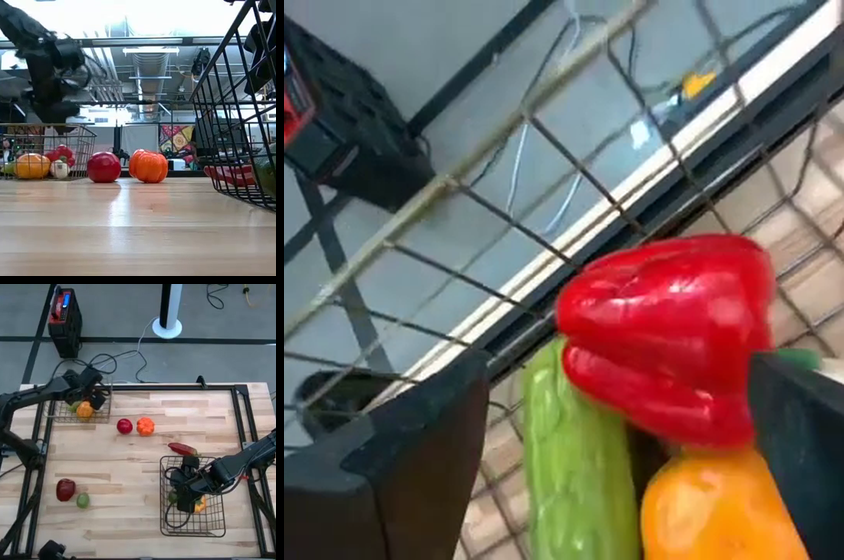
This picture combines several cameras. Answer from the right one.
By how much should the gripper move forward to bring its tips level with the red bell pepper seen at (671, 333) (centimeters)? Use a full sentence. Looking down the gripper's axis, the fingertips are behind the red bell pepper seen at (671, 333) by 4.2 cm.
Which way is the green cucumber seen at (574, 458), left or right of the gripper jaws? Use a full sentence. To line up with the green cucumber seen at (574, 458), the gripper must shift left.
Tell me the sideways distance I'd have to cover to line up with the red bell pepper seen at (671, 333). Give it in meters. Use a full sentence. To be in line with the red bell pepper seen at (671, 333), the fingertips should slide 0.019 m to the right.
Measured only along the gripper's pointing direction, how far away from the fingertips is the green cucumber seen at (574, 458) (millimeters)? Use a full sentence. In the pointing direction, the distance still to close between the jaws and the green cucumber seen at (574, 458) is 61 mm.
